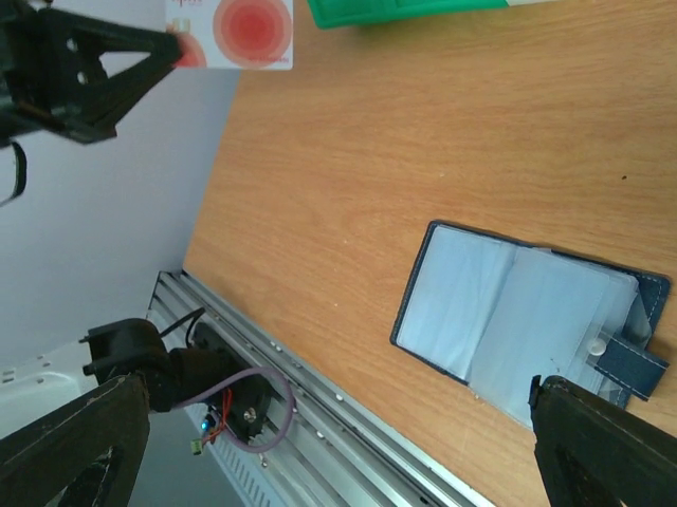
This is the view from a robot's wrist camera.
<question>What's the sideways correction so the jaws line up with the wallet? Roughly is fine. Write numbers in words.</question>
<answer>right by four inches</answer>
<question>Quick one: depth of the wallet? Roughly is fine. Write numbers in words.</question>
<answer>ten inches</answer>
